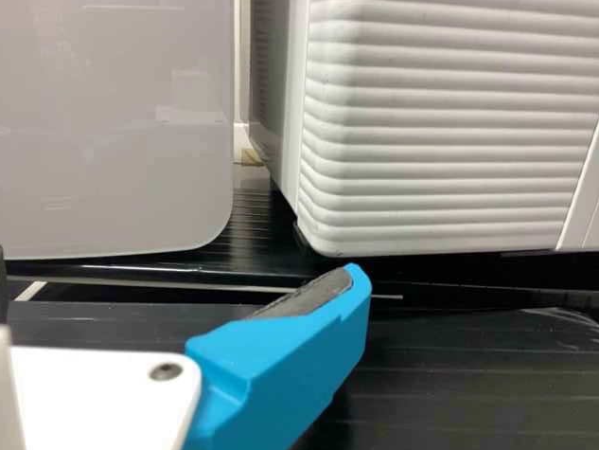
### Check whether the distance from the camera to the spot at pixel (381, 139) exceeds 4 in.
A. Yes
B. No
A. Yes

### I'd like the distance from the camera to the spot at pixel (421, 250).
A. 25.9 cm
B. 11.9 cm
A. 25.9 cm

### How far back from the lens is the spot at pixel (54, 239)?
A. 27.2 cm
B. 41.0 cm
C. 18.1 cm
A. 27.2 cm

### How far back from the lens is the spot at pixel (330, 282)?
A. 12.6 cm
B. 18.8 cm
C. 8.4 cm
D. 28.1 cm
A. 12.6 cm

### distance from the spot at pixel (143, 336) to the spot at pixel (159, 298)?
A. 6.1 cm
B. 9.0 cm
A. 6.1 cm

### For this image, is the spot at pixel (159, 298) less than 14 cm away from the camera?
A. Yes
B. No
B. No

